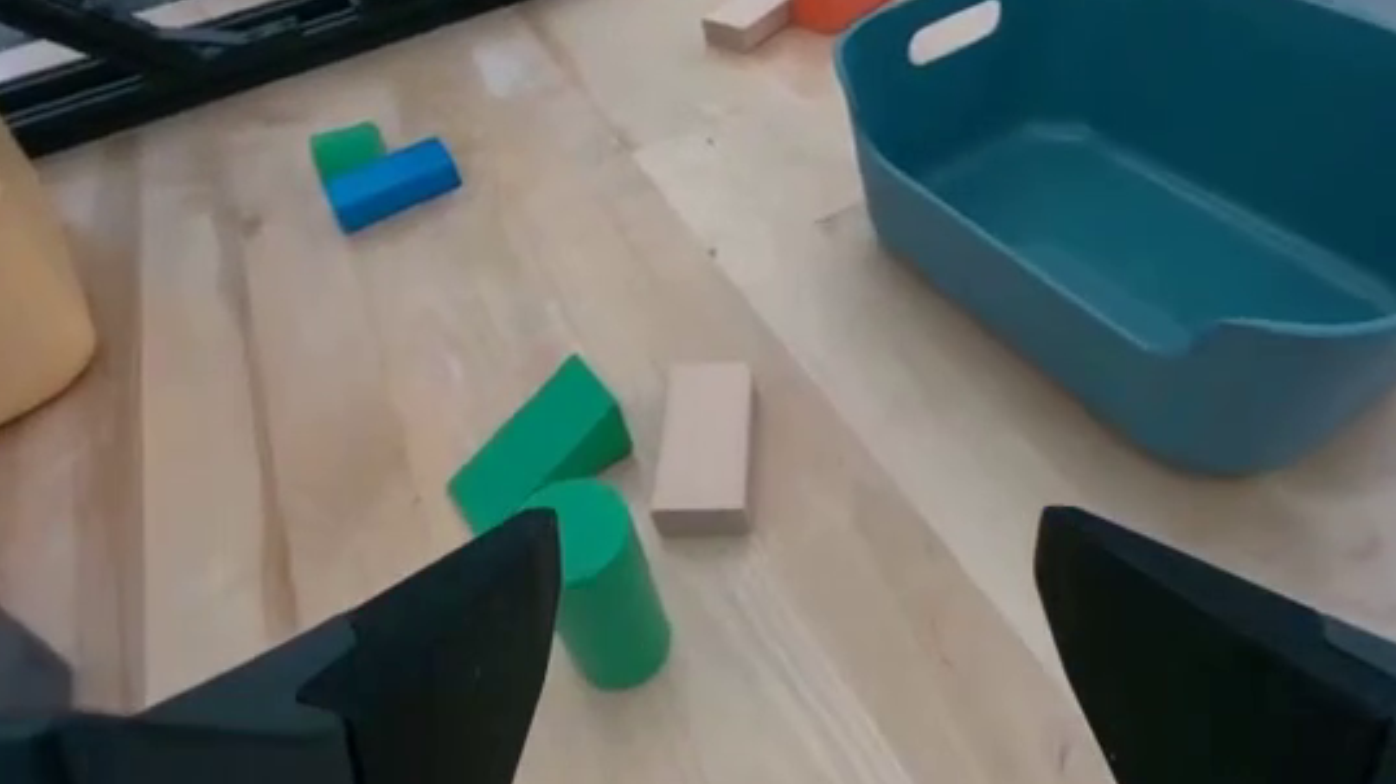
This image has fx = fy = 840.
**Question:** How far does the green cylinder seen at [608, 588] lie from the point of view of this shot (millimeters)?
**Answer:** 198 millimeters.

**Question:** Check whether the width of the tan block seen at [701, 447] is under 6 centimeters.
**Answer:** Yes

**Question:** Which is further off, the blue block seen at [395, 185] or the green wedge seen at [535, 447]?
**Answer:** The blue block, I'd say.

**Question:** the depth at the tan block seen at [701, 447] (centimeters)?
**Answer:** It's 26.9 centimeters away.

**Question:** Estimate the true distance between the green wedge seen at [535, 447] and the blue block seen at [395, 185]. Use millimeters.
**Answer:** Around 184 millimeters, point to point.

